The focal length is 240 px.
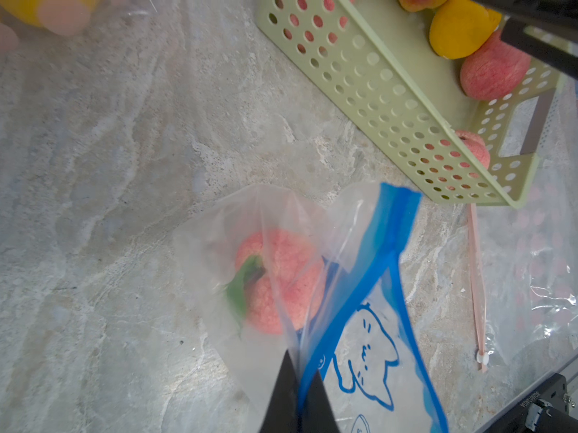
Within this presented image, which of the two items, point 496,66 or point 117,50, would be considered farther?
point 496,66

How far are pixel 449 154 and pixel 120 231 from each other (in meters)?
0.27

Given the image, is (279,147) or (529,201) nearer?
(279,147)

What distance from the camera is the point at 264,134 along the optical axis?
21.3 cm

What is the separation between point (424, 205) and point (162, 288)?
281 millimetres

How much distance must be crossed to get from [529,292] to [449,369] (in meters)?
0.20

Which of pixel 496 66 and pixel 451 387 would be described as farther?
pixel 451 387

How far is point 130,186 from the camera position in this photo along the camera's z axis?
17.7 cm

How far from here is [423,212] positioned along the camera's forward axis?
0.925 ft

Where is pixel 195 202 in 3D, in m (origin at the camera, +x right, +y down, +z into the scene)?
(-0.072, -0.010, 0.192)

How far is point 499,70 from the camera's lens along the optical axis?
26.0 cm

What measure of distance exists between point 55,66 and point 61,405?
205 millimetres

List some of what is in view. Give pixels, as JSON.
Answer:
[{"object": "clear zip-top bag", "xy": [371, 337]}, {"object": "pink peach", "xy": [280, 277]}]

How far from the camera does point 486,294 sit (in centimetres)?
32.0

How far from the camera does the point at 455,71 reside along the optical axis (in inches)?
11.91

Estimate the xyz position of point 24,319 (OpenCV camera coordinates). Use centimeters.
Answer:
(-16.4, 6.0, 15.7)

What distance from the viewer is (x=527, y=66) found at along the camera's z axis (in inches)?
10.29

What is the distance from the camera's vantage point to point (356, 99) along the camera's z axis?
21.4 centimetres
